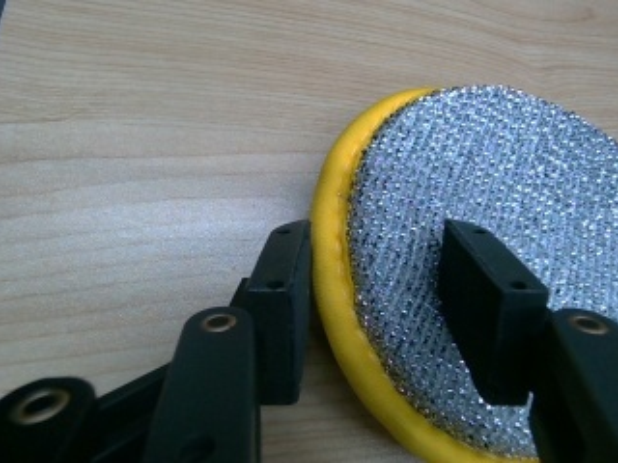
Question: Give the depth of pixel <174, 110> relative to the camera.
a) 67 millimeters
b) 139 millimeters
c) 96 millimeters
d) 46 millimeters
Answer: b) 139 millimeters

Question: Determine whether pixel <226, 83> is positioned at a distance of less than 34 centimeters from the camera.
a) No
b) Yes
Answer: b) Yes

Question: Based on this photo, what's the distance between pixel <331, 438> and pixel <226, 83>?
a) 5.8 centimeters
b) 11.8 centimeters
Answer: b) 11.8 centimeters

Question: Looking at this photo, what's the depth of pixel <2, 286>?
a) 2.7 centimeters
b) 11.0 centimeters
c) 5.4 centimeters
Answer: b) 11.0 centimeters

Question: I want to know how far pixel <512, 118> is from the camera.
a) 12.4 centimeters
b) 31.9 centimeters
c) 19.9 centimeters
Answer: a) 12.4 centimeters

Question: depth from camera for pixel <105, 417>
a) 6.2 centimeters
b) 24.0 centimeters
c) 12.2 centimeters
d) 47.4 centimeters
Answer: a) 6.2 centimeters

